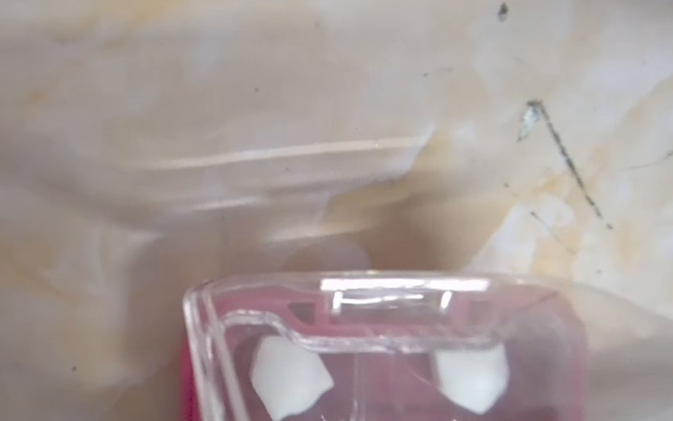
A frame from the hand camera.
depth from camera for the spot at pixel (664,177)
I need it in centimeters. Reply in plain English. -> The spot at pixel (664,177) appears at a camera distance of 14.7 centimeters.
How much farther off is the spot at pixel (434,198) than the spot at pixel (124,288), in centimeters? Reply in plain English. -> The front-to-back separation from the spot at pixel (124,288) back to the spot at pixel (434,198) is 3.0 centimeters.
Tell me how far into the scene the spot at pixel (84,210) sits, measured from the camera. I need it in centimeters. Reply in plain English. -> By my estimate, the spot at pixel (84,210) is 8.3 centimeters from the camera.
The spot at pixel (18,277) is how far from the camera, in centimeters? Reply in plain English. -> Relative to the camera, the spot at pixel (18,277) sits at a depth of 7.8 centimeters.
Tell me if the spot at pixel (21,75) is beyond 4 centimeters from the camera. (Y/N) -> Y
